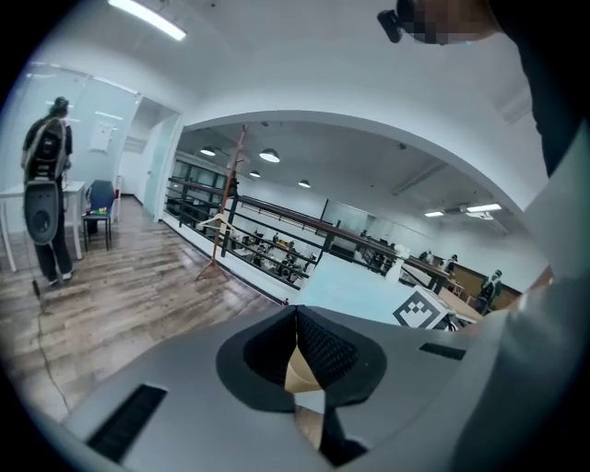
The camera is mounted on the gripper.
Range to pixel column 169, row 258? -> around 145.0 cm
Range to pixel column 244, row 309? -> around 122.3 cm
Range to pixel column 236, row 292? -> around 140.2 cm
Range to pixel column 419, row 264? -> around 105.4 cm
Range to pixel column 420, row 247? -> around 503.8 cm
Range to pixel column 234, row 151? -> around 493.7 cm
